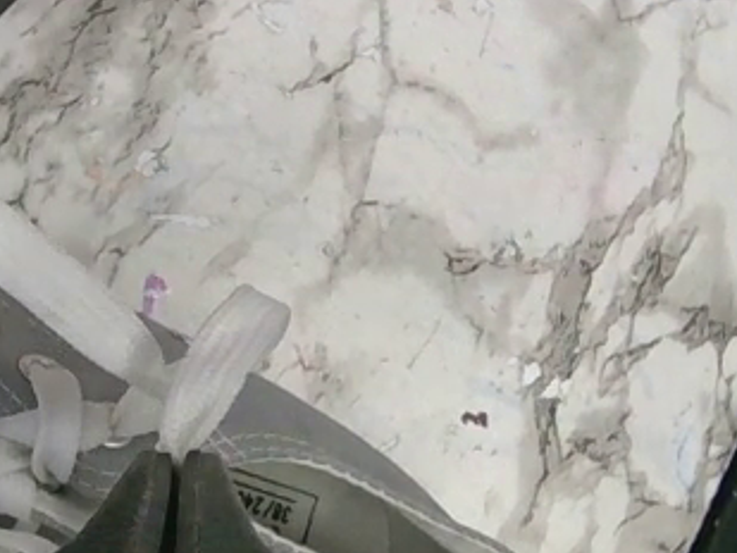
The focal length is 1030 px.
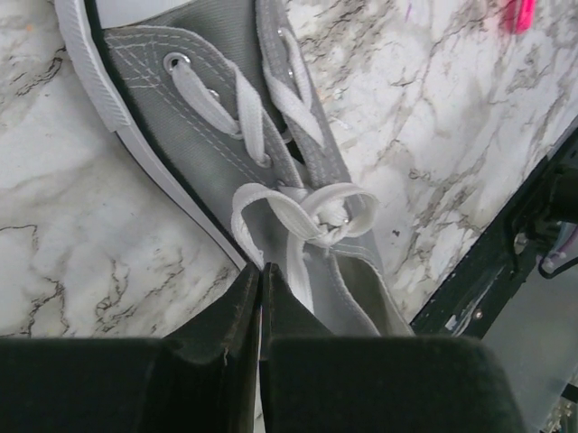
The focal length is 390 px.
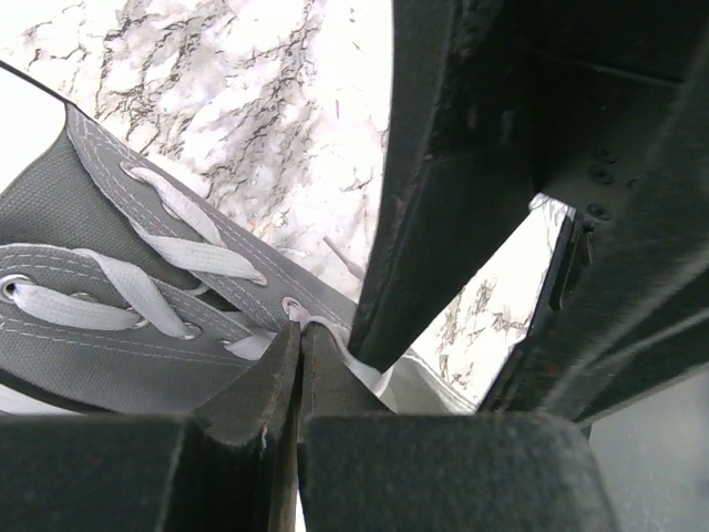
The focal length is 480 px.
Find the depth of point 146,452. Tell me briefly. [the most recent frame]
3 cm from the camera.
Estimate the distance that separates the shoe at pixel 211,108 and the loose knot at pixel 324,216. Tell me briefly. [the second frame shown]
6 cm or so.
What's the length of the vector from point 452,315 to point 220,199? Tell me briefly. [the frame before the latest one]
~32 cm
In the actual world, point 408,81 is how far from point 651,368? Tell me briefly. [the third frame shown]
It's about 8 cm.
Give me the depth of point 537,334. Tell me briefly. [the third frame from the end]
It's about 33 cm away.
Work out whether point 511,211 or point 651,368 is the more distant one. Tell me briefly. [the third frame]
point 511,211
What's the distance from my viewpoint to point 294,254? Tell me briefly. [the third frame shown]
Around 24 cm.
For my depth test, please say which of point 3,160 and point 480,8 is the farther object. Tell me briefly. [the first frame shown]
Point 480,8 is farther.
